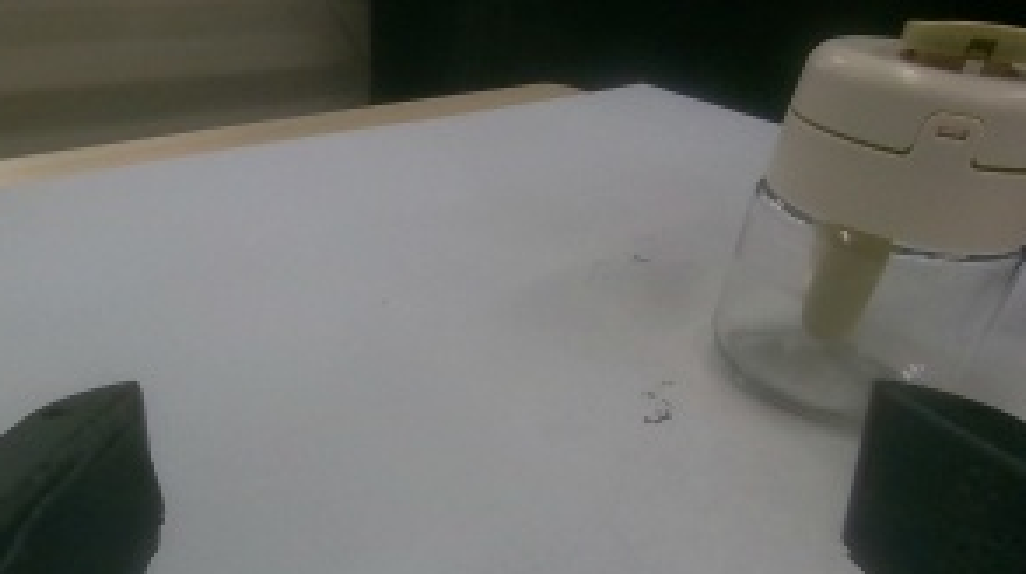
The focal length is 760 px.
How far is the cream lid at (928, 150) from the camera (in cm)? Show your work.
Real size ≈ 6.3 cm
Edges: (903, 243), (965, 21)
Size in the image = √((965 − 903)² + (243 − 21)²) = 230 px
Distance = focal length × real size / size in the image = 760 × 6.3 / 230 = 20.8 cm
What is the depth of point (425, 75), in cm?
145.6
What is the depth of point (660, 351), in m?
0.299
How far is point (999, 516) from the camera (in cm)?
7.0
